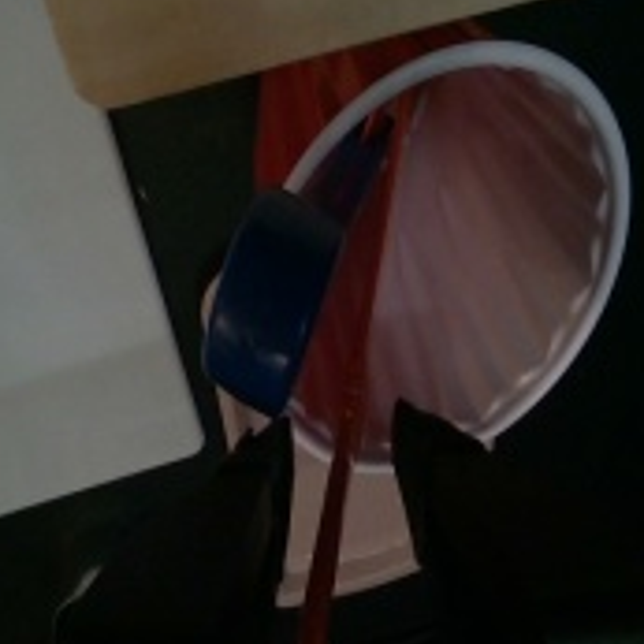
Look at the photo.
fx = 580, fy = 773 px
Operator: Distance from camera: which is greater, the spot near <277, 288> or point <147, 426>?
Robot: My answer is point <147, 426>.
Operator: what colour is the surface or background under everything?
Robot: very dark, almost black
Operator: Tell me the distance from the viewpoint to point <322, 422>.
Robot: Estimated at 168 mm.
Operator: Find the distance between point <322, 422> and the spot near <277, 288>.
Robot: Around 93 mm.
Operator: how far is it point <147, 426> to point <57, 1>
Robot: Around 206 mm.
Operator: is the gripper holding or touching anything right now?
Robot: Can't tell for sure; a thin red strip runs between the jaws and the white-rimmed thing is right at their tips, but contact isn't clear.
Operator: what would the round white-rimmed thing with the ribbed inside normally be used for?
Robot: probably holding food or small items
